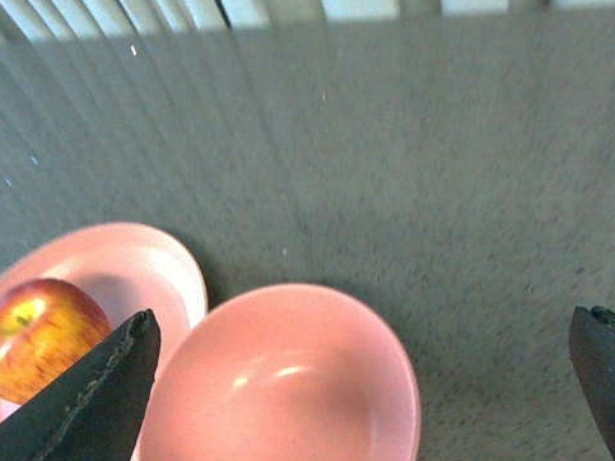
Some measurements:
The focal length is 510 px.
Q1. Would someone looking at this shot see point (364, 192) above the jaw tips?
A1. Yep.

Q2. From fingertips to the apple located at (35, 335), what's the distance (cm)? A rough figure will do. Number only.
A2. 27

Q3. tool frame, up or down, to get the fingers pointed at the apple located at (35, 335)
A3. down

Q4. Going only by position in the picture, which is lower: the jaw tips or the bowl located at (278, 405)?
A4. The bowl located at (278, 405).

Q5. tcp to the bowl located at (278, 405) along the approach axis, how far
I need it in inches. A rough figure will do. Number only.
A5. 5

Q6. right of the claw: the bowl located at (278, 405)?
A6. Nope.

